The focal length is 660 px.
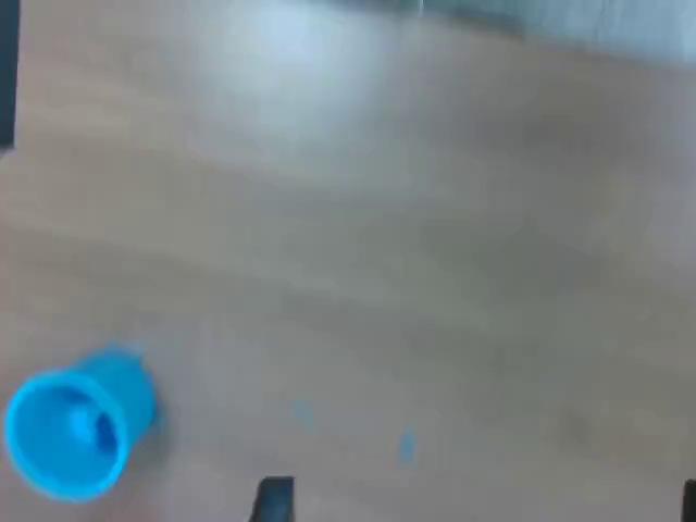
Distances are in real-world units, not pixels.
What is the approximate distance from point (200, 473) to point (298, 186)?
0.880 ft

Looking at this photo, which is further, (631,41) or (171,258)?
(171,258)

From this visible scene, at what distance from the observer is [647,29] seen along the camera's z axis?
1.519 ft

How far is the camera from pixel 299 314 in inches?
21.36

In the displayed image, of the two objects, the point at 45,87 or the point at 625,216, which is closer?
the point at 625,216

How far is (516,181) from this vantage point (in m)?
0.498

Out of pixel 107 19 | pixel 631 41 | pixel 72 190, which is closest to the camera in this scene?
pixel 631 41

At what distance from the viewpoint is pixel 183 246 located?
0.543 metres

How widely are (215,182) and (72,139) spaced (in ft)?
0.395

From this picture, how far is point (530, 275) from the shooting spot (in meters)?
0.512

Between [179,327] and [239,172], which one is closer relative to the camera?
[239,172]

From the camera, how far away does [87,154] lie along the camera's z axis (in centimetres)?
53.7

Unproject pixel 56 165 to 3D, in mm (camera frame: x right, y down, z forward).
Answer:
(-235, -79, 542)

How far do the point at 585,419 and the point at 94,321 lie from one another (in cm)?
41.2

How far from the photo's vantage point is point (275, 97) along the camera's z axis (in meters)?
0.507

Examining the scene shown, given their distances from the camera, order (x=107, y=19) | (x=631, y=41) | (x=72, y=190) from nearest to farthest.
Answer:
(x=631, y=41) → (x=107, y=19) → (x=72, y=190)

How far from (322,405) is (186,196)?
20.5cm

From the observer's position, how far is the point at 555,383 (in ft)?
1.730

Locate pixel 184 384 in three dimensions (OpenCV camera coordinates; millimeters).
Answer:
(-139, 104, 569)

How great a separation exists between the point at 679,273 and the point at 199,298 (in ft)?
1.221

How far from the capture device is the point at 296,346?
549 millimetres

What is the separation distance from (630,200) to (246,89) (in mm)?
297

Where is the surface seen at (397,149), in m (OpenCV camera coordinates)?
(0.038, -0.086, 0.504)
